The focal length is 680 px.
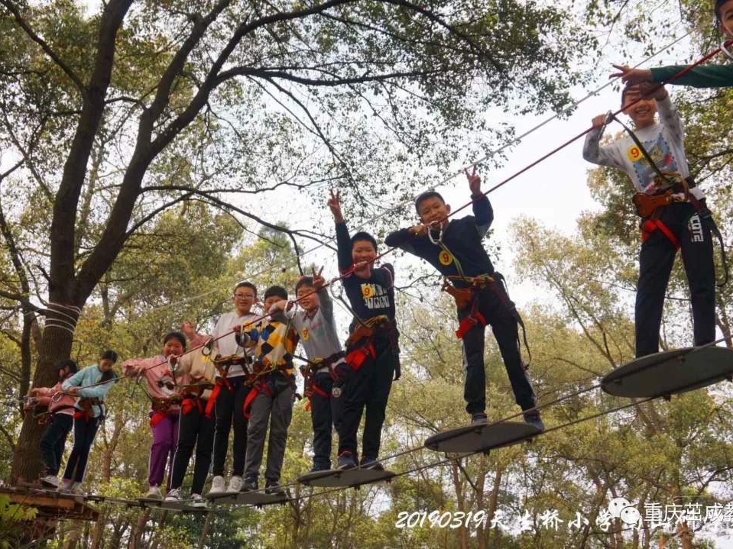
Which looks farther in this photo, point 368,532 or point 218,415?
point 368,532

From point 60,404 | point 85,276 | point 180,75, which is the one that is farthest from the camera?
point 180,75

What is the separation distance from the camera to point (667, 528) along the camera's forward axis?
19.7 m

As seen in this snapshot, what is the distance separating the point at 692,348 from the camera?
9.88 ft

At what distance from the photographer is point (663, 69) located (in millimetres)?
3269

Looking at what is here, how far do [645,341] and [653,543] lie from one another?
22.5m

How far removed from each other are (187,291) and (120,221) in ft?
15.0

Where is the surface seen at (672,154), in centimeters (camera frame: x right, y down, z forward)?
(168, -66, 371)

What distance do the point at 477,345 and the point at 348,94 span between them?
6703 millimetres

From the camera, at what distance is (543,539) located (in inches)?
883

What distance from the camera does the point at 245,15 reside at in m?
10.2

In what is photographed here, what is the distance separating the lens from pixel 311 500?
21.4 m

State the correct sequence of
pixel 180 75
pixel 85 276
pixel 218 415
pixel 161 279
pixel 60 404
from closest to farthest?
1. pixel 218 415
2. pixel 60 404
3. pixel 85 276
4. pixel 180 75
5. pixel 161 279

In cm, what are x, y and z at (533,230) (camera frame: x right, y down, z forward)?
(530, -141, 2155)

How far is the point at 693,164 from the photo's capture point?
8471 mm

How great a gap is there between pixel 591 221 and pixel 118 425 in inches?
561

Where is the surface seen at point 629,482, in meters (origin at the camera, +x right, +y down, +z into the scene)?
(7.24, 5.74, 18.59)

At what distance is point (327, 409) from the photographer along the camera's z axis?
507 centimetres

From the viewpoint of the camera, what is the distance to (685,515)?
1806cm

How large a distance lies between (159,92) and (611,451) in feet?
46.6

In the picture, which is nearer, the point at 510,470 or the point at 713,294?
the point at 713,294

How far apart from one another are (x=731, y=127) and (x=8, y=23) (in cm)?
982

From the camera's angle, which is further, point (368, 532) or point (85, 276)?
point (368, 532)
